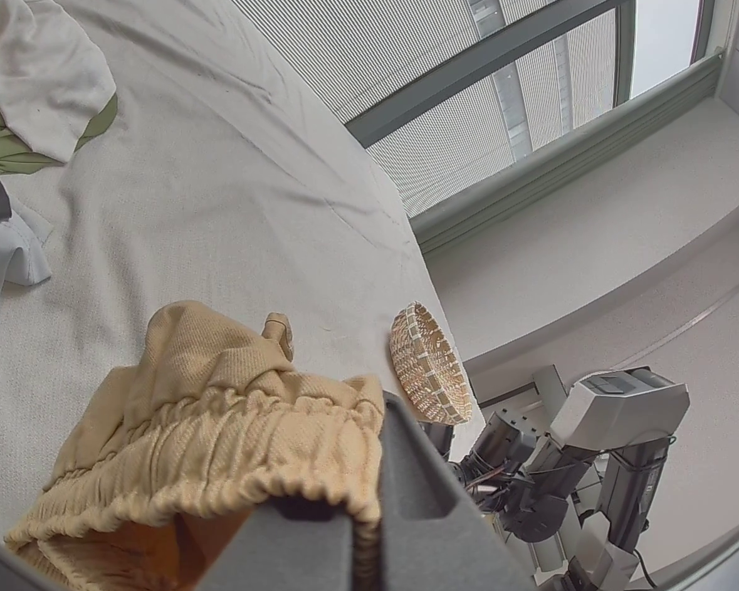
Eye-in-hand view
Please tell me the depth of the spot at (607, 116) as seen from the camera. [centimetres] 152.9cm.
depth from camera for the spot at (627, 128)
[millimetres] 1605mm.
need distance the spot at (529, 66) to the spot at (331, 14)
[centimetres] 100.8cm.
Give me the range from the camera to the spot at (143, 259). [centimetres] 26.1cm.
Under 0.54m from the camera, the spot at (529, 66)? No.
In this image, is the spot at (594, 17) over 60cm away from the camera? Yes.
